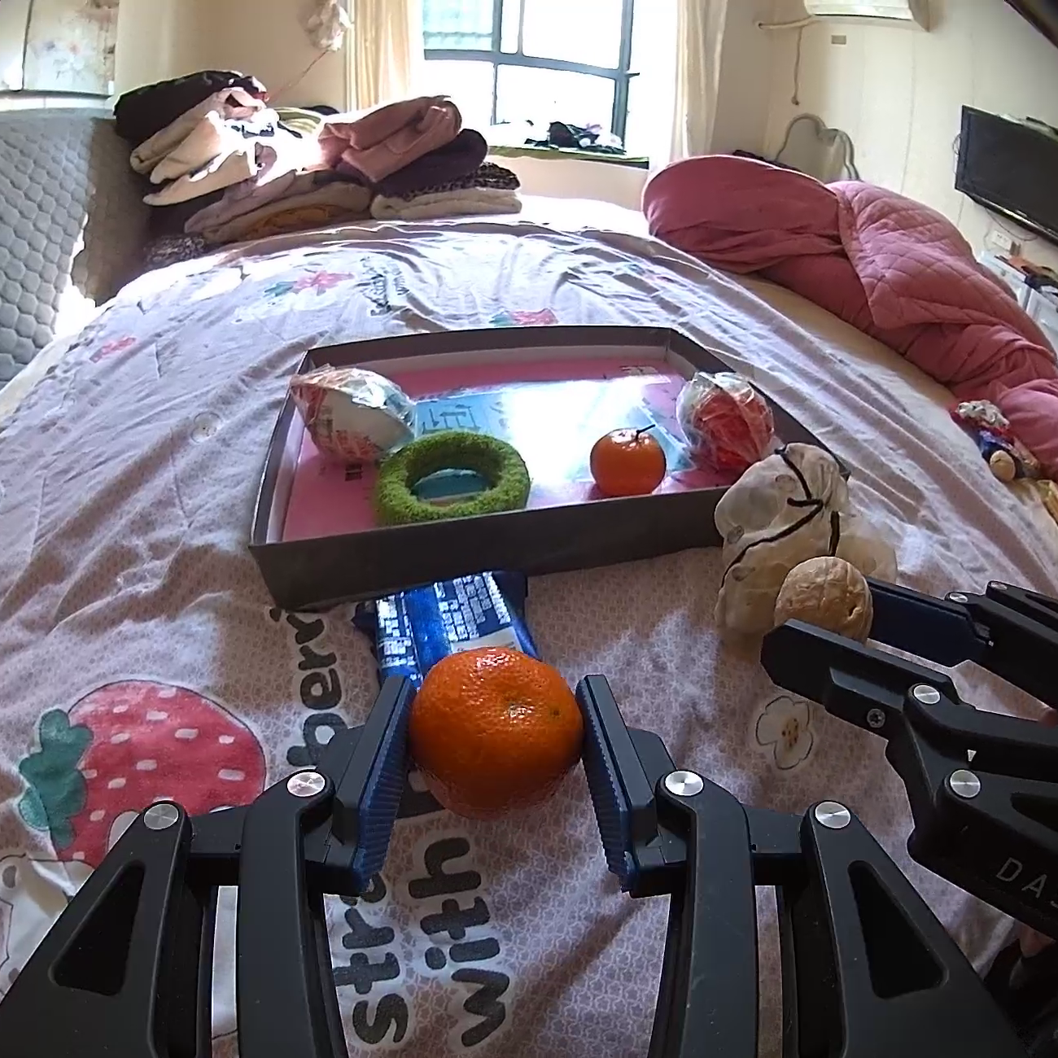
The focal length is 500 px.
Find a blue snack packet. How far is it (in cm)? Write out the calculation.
Position in the image: (429, 622)
Edges: (375, 646), (523, 611)
Size in pixels = √((523 − 375)² + (646 − 611)²) = 152 px
Physical size ≈ 5.1 cm
Distance = focal length × physical size / size in pixels = 500 × 5.1 / 152 = 16.8 cm
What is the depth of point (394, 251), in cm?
64.1
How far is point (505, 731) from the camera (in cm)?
9.5
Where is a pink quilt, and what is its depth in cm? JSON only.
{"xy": [863, 251], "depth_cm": 55.0}
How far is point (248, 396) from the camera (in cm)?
33.1
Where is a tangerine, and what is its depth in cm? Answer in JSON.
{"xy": [497, 729], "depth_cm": 9.5}
